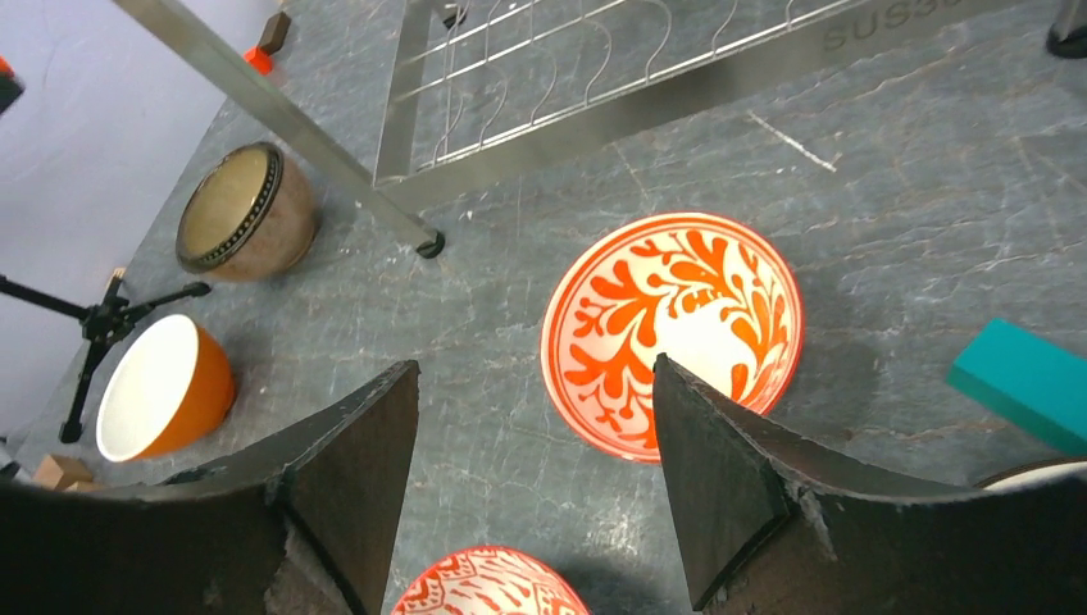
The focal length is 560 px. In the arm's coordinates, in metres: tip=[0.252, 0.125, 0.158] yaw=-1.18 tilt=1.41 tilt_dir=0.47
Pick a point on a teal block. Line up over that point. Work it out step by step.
Teal block: pixel (1013, 372)
Where the gripper would land: (642, 448)
Gap right in the picture ~ 0.132 m
Gap up in the picture ~ 0.019 m
Picture right, in the arm's axes = (cos(yaw), sin(yaw)) = (cos(-1.18), sin(-1.18)) = (0.381, -0.925)
Picture up, in the arm's axes = (-sin(yaw), cos(yaw)) = (0.925, 0.381)
Move = gap right * picture right + gap up * picture up = 0.132 * (0.381, -0.925) + 0.019 * (0.925, 0.381) = (0.068, -0.115) m
New position = tip + move = (0.252, 0.125) + (0.068, -0.115) = (0.320, 0.010) m
Distance to move = sqrt(0.068**2 + (-0.115)**2) = 0.134 m
Lined up to begin with (within 0.02 m)? 0.134 >= 0.02, so no
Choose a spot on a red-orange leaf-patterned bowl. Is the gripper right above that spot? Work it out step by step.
Red-orange leaf-patterned bowl: pixel (681, 288)
Where the gripper would land: (642, 448)
Gap right in the picture ~ 0.017 m
Gap up in the picture ~ 0.086 m
Picture right, in the arm's axes = (cos(yaw), sin(yaw)) = (cos(-1.18), sin(-1.18)) = (0.381, -0.925)
Picture up, in the arm's axes = (-sin(yaw), cos(yaw)) = (0.925, 0.381)
Move = gap right * picture right + gap up * picture up = 0.017 * (0.381, -0.925) + 0.086 * (0.925, 0.381) = (0.086, 0.017) m
New position = tip + move = (0.252, 0.125) + (0.086, 0.017) = (0.338, 0.142) m
Distance to move = sqrt(0.086**2 + 0.017**2) = 0.088 m
Lined up (within 0.02 m)? 0.088 >= 0.02, so no
